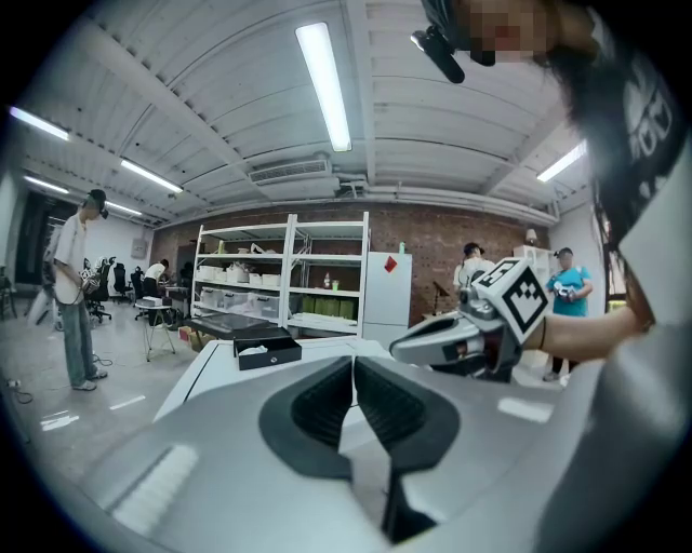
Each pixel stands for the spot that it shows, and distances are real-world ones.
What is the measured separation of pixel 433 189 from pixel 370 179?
941 mm

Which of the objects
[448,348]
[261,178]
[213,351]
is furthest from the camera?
[261,178]

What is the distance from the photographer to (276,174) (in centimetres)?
207.1

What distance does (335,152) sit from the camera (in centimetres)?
196.5

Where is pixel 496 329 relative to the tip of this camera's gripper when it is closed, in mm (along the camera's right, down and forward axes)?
(142, 2, 18)

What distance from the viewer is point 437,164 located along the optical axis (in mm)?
1964

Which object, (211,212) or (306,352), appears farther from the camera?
(211,212)

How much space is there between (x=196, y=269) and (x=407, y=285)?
3.500 m

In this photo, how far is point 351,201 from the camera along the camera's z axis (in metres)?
2.613

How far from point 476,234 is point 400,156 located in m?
1.805

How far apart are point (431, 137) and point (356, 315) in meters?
2.537

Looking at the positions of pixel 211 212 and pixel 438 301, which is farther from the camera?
pixel 211 212

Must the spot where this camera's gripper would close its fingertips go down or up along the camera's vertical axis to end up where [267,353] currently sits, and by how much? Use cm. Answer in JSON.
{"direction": "down", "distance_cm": 22.2}

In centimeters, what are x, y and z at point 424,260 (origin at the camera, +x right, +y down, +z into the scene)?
(118.9, -23.1, 243.0)

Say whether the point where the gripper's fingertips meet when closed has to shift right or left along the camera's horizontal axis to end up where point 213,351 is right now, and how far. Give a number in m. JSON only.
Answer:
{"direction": "left", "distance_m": 0.555}

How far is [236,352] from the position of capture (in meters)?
0.514

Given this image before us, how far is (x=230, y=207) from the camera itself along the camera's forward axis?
2.964 meters

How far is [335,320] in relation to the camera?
2.029 meters

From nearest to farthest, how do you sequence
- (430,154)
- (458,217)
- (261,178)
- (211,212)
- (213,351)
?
1. (213,351)
2. (430,154)
3. (261,178)
4. (458,217)
5. (211,212)

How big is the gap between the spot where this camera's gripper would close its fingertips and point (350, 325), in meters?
1.924

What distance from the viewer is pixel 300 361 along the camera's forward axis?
59.4cm

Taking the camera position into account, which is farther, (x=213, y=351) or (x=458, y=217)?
(x=458, y=217)

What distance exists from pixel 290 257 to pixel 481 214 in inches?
128.49

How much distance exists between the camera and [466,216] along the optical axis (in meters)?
2.386

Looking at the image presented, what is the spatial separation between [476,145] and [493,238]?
5.315ft

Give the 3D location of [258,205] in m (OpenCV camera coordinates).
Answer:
(-1.775, -1.383, 2.854)

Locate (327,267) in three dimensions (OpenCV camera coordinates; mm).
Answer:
(-346, -130, 2583)
